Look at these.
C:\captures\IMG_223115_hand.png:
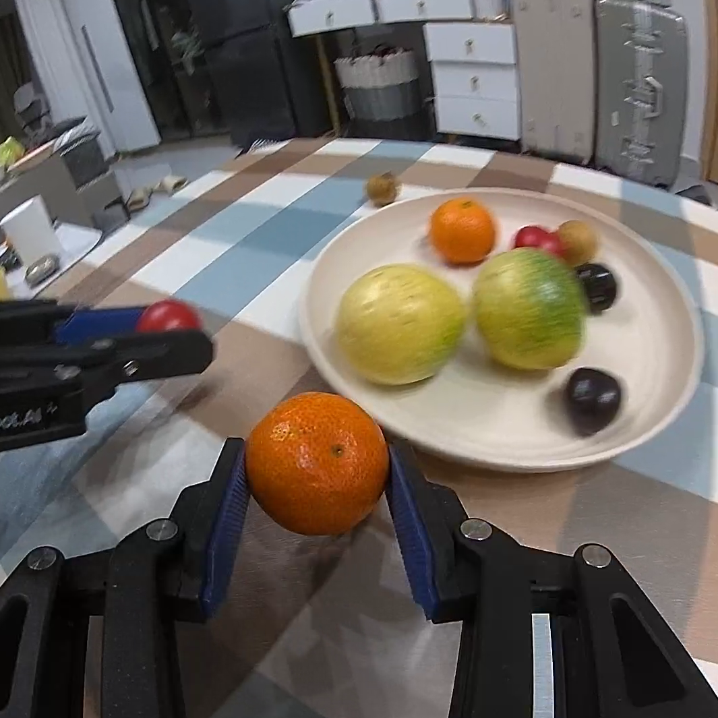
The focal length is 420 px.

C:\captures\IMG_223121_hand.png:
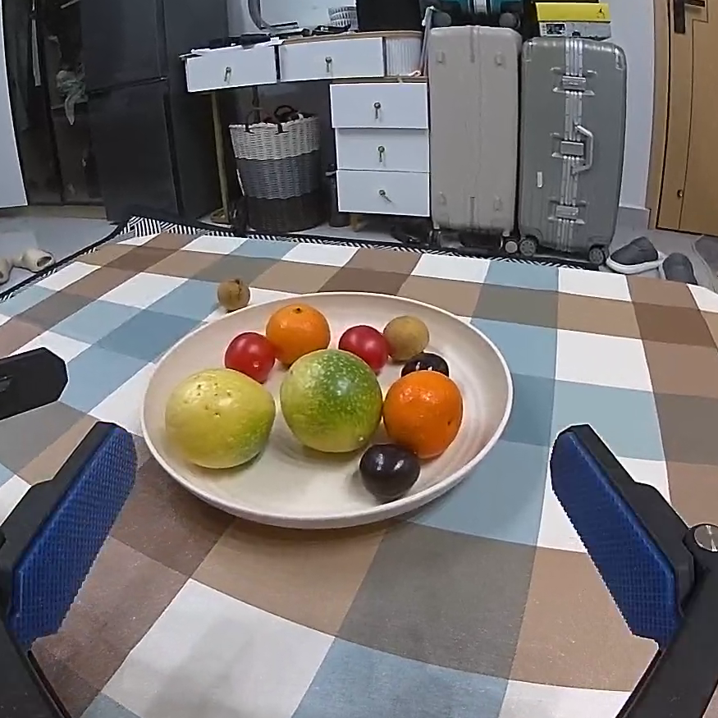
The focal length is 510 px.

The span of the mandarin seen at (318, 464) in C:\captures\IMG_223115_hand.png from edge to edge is four centimetres.
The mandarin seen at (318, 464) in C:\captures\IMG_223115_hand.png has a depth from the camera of ten centimetres.
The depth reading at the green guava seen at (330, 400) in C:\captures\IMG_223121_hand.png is twenty-two centimetres.
